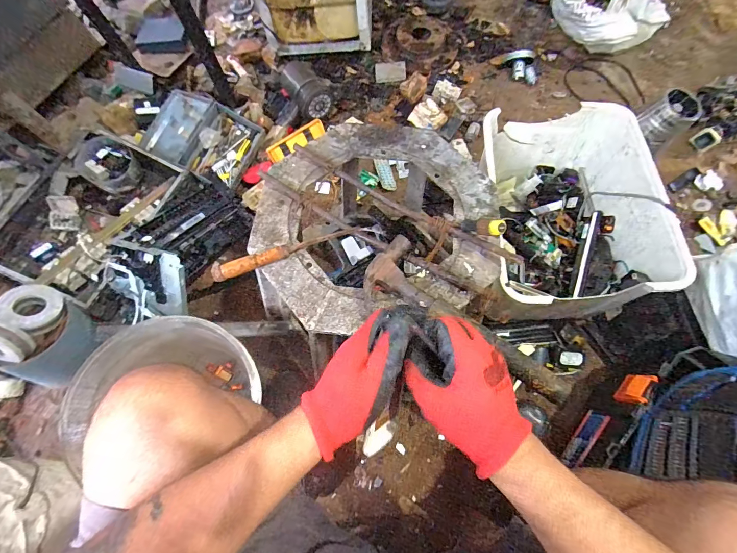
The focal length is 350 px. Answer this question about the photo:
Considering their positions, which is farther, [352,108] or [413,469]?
[352,108]

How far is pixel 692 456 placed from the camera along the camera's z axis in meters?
0.603

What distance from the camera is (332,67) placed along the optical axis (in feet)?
3.534

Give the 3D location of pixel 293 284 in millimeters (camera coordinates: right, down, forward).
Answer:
(-112, 12, 517)

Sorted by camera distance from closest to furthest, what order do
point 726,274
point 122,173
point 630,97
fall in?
point 726,274 → point 122,173 → point 630,97

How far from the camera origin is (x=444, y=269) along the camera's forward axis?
1.724 ft

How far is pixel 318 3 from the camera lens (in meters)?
0.954

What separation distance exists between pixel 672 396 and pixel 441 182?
0.514 metres

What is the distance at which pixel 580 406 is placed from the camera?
30.20 inches

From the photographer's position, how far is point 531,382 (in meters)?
0.436

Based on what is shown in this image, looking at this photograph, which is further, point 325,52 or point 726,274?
point 325,52

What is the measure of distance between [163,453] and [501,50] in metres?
1.343

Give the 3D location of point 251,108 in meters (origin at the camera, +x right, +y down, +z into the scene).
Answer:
(-0.348, -0.500, 1.039)

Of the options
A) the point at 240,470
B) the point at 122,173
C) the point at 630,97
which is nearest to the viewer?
the point at 240,470

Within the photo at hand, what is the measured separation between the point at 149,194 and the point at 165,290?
0.319 m

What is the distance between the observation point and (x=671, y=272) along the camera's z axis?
0.600 meters

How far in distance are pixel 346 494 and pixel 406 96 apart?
1.065 metres

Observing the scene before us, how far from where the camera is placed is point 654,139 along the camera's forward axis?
0.851 m

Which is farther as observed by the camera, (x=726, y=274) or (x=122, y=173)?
(x=122, y=173)

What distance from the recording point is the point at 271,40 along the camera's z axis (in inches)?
41.02

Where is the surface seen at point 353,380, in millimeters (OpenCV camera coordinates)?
(-13, 92, 309)

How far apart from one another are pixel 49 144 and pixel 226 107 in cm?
54.2

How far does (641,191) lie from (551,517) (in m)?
0.665
